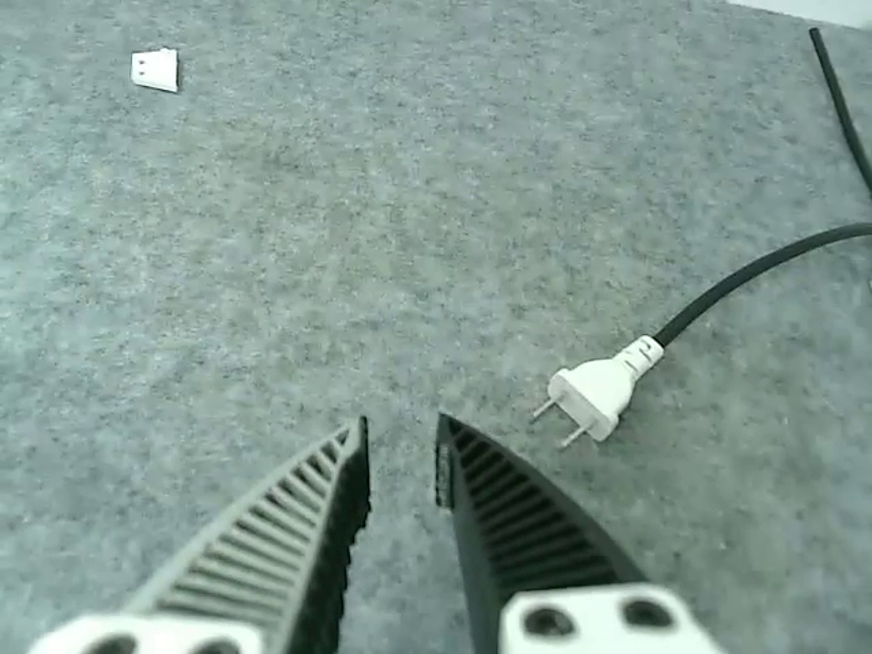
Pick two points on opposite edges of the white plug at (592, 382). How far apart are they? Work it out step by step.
True span ~ 2.0 cm
Endpoints: (571, 369), (626, 405)
Span in the image = sqrt((626 - 571)**2 + (405 - 369)**2) = 66 px
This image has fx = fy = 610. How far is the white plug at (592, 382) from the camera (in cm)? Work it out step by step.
Depth = focal length * true span / span in the image = 610 * 2.0 / 66 = 18.5 cm
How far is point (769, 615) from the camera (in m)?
0.17
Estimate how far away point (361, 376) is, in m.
0.20
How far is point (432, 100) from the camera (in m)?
0.28
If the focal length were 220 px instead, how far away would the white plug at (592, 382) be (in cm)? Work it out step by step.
Depth = focal length * true span / span in the image = 220 * 2.0 / 66 = 6.7 cm
